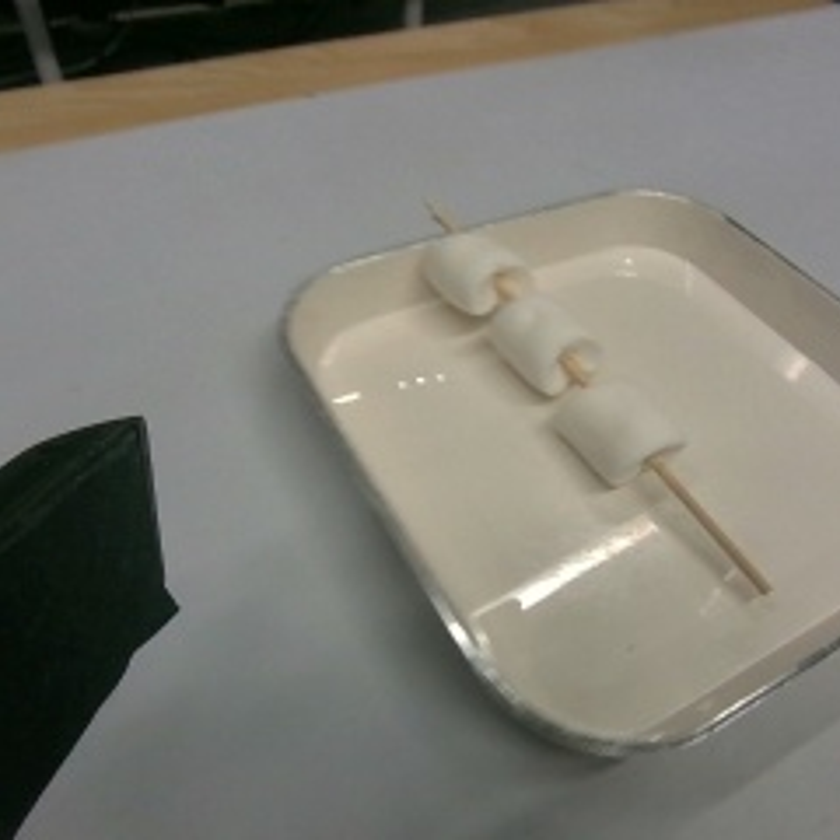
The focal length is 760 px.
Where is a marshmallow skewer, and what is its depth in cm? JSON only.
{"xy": [495, 288], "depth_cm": 21.8}
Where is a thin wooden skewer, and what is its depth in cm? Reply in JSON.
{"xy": [572, 362], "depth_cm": 20.4}
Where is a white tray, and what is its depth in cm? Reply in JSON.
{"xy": [621, 638], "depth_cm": 16.1}
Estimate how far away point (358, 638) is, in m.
0.159
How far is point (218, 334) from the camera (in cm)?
21.9
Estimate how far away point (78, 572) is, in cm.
7.1
